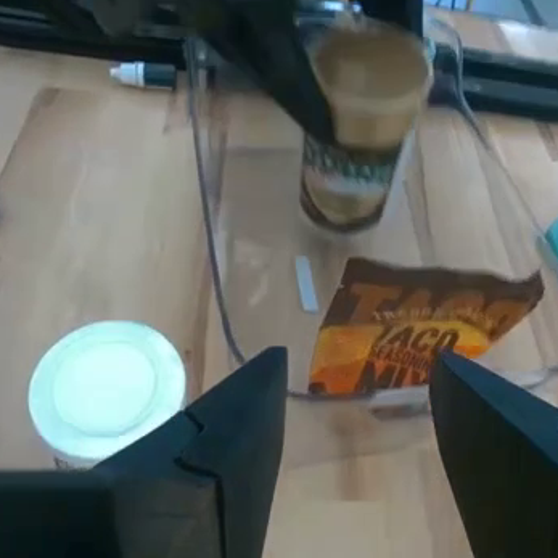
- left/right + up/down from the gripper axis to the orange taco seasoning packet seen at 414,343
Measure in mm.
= 28 to the right, 45 down
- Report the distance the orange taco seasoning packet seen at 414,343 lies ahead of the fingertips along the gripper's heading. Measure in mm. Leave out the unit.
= 97
